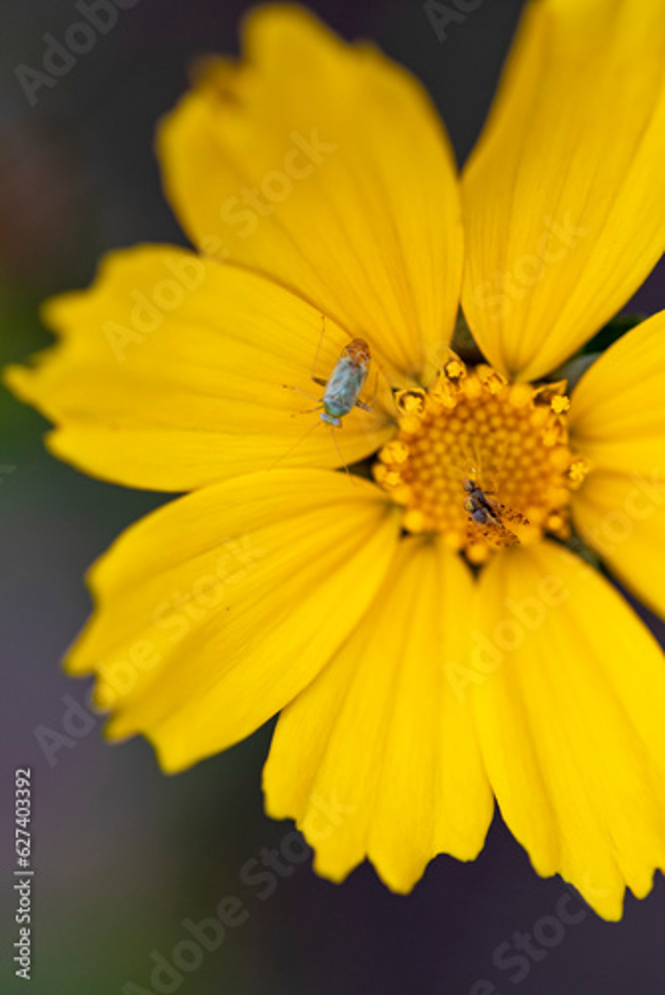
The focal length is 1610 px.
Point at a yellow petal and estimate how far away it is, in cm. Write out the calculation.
Position in the image: (389, 735)
Endpoints: (341, 878), (429, 544)
Span in pixels = √((429 - 341)² + (878 - 544)²) = 345 px
True span ≈ 1.8 cm
Distance from the camera = focal length · true span / span in pixels = 1610 · 1.8 / 345 = 8.4 cm
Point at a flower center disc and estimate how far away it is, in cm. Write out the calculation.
Position in the image: (482, 460)
Endpoints: (397, 436), (578, 484)
Span in pixels = √((578 - 397)² + (484 - 436)²) = 187 px
True span ≈ 1.0 cm
Distance from the camera = focal length · true span / span in pixels = 1610 · 1.0 / 187 = 8.6 cm
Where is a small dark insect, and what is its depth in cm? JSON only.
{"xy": [490, 514], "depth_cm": 8.5}
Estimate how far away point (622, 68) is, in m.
0.072
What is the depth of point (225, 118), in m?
0.070
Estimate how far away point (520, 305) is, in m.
0.082
